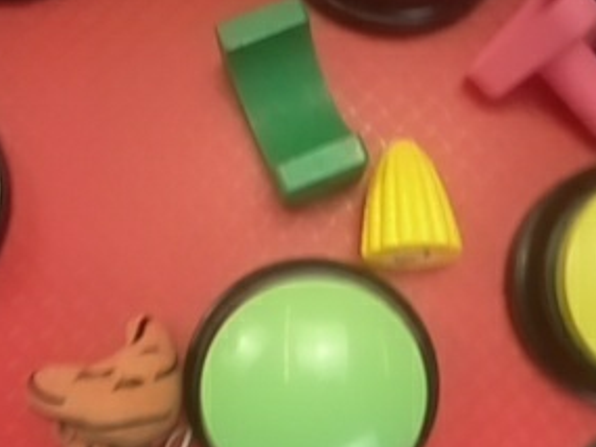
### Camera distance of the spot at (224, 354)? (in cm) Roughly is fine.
Depth: 21 centimeters.

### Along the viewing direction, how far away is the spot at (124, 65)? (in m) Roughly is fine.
Roughly 0.26 meters.

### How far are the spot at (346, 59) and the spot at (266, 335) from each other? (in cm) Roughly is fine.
11 centimeters or so.

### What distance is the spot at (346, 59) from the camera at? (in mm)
Close to 259 millimeters.

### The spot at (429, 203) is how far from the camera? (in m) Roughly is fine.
0.22 meters, roughly.

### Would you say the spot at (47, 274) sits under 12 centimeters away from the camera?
No.

